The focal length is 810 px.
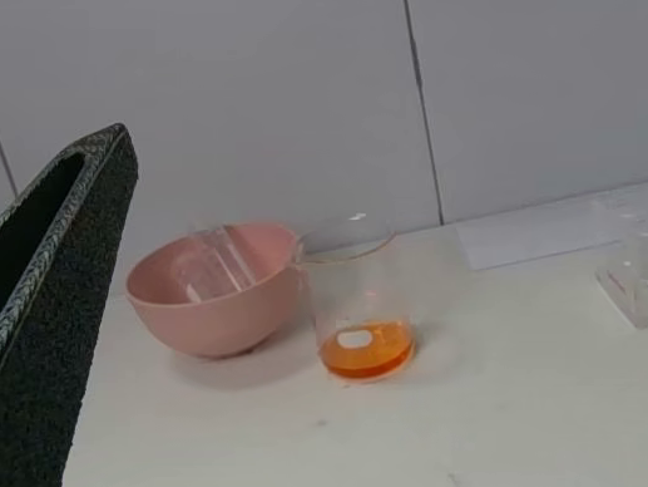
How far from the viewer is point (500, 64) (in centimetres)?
76.7

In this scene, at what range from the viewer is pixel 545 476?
1.588 feet

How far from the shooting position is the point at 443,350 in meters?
0.62

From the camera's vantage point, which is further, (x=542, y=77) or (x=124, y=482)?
(x=542, y=77)

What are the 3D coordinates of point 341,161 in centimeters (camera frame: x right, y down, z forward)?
(1.9, -8.3, 80.3)

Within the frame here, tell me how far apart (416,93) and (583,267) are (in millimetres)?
236

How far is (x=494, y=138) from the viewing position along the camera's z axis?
0.80m

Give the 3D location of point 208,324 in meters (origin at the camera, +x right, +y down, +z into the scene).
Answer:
(-0.087, 0.061, 0.642)

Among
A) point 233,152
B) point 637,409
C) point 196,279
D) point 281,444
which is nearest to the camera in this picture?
point 637,409

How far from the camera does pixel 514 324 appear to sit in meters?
0.62

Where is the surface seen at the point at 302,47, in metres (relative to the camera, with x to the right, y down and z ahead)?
(-0.019, -0.185, 0.750)

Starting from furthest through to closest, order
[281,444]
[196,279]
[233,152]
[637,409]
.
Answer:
1. [233,152]
2. [196,279]
3. [281,444]
4. [637,409]

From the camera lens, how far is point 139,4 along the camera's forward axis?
726 mm

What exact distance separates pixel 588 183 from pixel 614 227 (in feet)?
0.40

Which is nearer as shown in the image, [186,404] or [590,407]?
[590,407]

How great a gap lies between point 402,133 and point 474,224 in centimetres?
11.3

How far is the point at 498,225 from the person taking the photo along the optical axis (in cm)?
77.0

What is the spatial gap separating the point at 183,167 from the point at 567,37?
394 mm

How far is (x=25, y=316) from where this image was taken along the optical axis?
88 millimetres

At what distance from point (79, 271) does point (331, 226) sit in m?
0.73

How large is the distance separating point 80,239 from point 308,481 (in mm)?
453

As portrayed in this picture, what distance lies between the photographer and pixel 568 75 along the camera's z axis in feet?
2.54
